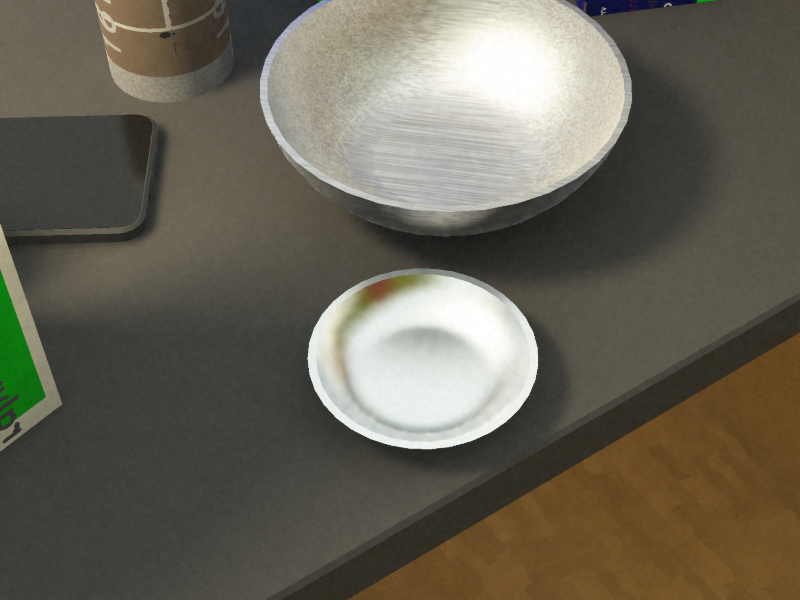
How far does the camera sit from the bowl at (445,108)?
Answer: 587 mm
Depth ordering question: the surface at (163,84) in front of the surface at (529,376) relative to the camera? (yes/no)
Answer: no
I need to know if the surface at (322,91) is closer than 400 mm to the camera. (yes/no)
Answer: no
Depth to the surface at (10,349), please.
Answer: 446 mm
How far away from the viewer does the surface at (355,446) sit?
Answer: 472 mm
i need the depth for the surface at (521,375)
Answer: 476 mm
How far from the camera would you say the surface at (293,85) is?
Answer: 557 mm
